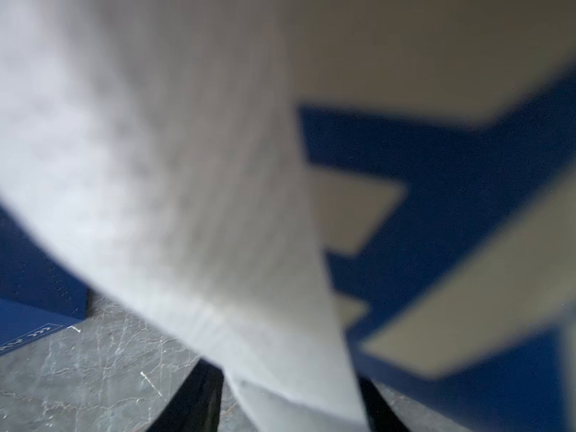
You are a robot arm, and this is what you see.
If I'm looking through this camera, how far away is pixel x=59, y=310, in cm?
18 centimeters from the camera.
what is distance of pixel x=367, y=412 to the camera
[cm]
About 6 centimeters.
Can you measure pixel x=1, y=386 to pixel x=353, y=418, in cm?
28 centimeters
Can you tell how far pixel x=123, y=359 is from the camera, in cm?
Close to 18 centimeters.
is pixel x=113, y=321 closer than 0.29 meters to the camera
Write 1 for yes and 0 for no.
1
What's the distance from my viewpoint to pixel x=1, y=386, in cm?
18 centimeters, roughly.
